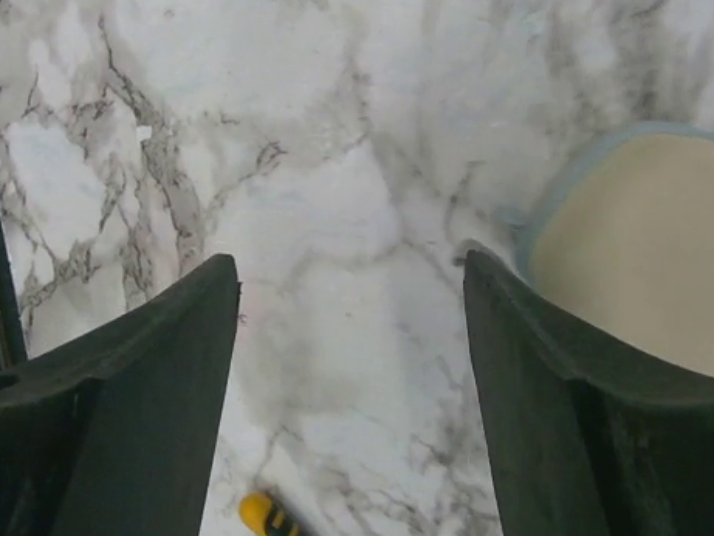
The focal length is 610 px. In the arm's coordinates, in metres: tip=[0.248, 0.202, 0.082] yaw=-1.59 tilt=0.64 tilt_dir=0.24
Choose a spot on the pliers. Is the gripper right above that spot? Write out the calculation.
Pliers: pixel (270, 525)
Going straight down, the gripper lands at: (395, 193)
Offset right in the image: about -0.052 m
Offset up in the image: about -0.142 m
Image right, in the arm's axes = (cos(yaw), sin(yaw)) = (cos(-1.59), sin(-1.59)) = (-0.019, -1.000)
Image up, in the arm's axes = (-sin(yaw), cos(yaw)) = (1.000, -0.019)
Move = offset right * image right + offset up * image up = -0.052 * (-0.019, -1.000) + (-0.142) * (1.000, -0.019) = (-0.141, 0.055) m
Target = tip + move = (0.248, 0.202) + (-0.141, 0.055) = (0.107, 0.257) m
Distance to move = sqrt((-0.141)^2 + 0.055^2) = 0.151 m
Lined up (within 0.02 m)? 0.151 >= 0.02, so no
